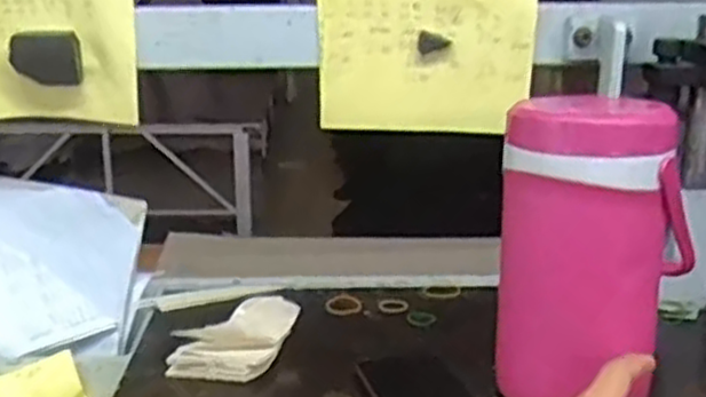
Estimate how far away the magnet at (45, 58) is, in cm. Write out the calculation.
Opposite edges: (8, 58), (82, 58)
Real size ~ 7.3 cm
Apparent size = 82 - 8 = 74 px
Focal length ~ 850 px
Depth = focal length * real size / apparent size = 850 * 7.3 / 74 = 83.9 cm
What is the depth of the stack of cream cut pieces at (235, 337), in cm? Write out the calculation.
Opposite edges: (165, 372), (300, 312)
Real size ~ 12.9 cm
Apparent size = sqrt((300 - 165)**2 + (372 - 312)**2) = 148 px
Depth = focal length * real size / apparent size = 850 * 12.9 / 148 = 74.1 cm
